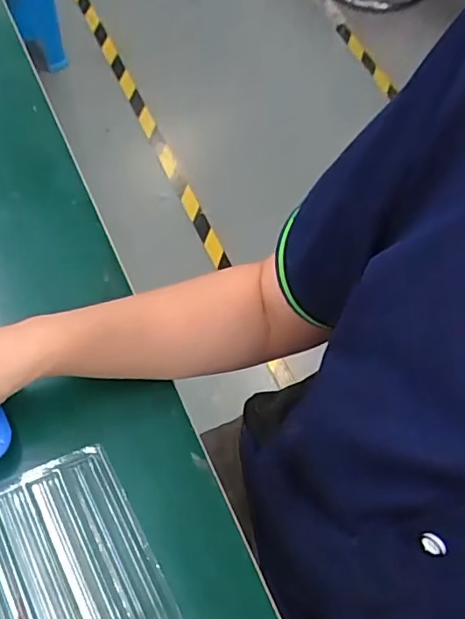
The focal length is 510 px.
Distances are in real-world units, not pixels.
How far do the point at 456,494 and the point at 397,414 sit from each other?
0.05 m

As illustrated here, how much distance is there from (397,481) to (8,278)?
35.8 centimetres

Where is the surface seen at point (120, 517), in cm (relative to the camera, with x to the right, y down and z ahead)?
(-7.9, 15.0, 33.9)

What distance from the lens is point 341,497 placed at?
0.938 ft

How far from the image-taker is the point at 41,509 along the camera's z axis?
1.072ft

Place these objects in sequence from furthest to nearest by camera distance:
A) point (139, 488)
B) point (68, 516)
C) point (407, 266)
point (139, 488) > point (68, 516) > point (407, 266)

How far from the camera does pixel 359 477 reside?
0.27 meters

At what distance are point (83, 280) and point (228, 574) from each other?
28.0cm

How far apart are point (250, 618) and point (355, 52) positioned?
217.0 centimetres

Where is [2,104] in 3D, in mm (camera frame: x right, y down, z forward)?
(-234, -194, 543)

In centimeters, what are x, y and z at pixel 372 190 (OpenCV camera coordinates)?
(6.3, -5.0, 31.0)

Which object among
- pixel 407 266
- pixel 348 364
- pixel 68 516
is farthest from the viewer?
pixel 68 516

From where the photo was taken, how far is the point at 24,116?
54.4cm

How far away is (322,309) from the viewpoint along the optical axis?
0.35 m

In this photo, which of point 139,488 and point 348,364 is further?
point 139,488

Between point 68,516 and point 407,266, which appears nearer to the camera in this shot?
point 407,266

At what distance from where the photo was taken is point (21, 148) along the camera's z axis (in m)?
0.52

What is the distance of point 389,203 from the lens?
29.8cm

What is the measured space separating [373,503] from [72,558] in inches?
7.86

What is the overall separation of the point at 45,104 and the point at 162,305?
29.7cm

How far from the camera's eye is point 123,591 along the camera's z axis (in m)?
0.31

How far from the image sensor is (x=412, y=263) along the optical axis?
0.849 ft

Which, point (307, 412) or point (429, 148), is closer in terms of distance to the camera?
point (429, 148)
